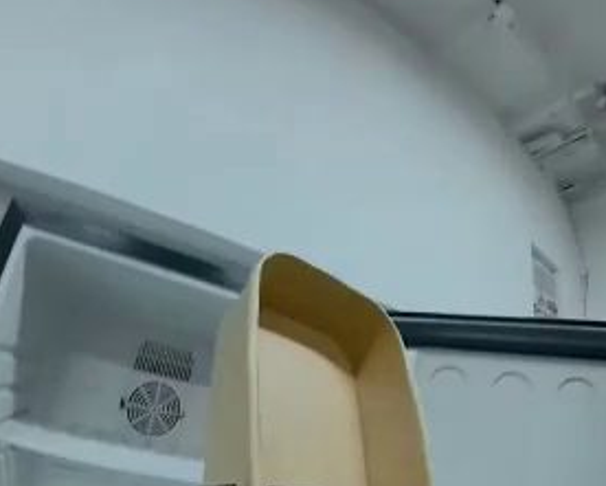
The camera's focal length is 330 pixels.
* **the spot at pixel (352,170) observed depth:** 47 in.
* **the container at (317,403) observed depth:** 6 in.
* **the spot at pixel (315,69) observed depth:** 51 in.
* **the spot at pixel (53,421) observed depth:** 13 in.
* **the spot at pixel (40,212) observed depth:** 10 in.
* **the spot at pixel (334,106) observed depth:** 50 in.
